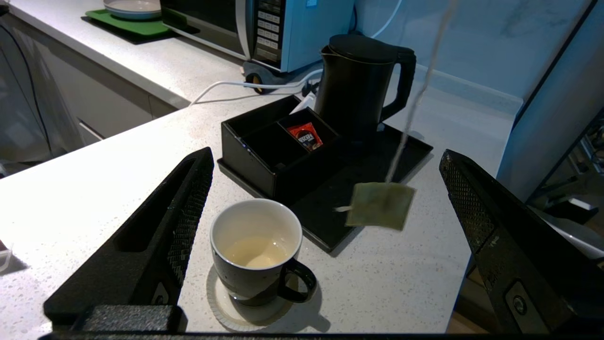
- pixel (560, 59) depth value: 74.8 cm
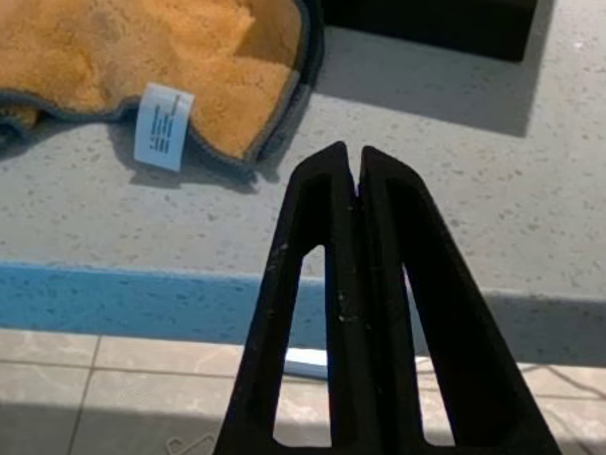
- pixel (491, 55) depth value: 45.9 cm
